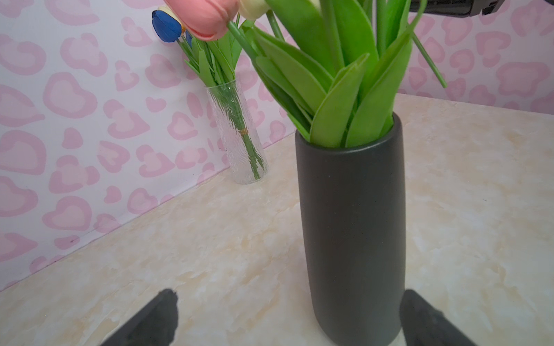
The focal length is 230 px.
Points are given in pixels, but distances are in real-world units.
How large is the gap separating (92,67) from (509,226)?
0.691m

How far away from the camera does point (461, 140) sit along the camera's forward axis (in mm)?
455

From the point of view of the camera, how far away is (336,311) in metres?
0.201

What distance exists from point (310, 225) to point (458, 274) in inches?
8.71

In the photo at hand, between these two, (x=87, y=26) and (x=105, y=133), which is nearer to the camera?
(x=87, y=26)

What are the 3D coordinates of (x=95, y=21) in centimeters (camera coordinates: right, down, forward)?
(-31.2, -24.4, 40.8)

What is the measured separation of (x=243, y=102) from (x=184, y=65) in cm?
15.9

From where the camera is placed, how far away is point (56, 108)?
0.419 meters

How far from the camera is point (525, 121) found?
45.3 centimetres

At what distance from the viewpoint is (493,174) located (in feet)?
1.205

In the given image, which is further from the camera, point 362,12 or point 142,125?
point 142,125

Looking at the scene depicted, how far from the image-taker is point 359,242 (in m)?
0.155

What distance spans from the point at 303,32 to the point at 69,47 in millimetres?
483

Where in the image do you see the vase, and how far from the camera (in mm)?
(352,231), 152 mm

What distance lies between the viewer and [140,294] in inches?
13.93

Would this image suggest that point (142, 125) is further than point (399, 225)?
Yes

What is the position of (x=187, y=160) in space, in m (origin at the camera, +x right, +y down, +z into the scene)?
(-0.213, -0.028, 0.567)

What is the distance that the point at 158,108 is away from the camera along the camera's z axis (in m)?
0.499
